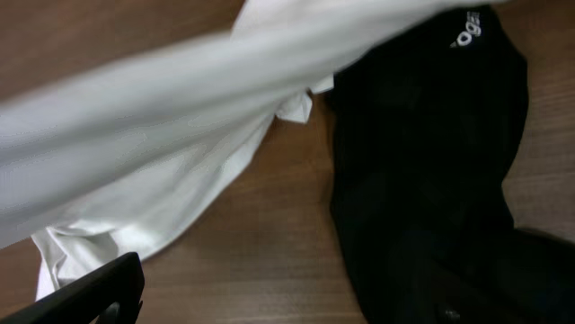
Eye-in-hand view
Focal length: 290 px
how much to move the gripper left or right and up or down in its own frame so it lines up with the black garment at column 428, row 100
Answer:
Right: 4.0 inches / up: 1.0 inches.
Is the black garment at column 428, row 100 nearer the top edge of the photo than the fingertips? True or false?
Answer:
True.
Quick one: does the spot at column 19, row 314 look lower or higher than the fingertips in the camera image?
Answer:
Lower.
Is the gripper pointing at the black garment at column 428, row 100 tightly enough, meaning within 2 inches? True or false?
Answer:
False.
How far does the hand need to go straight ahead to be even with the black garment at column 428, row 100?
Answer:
5.2 inches.
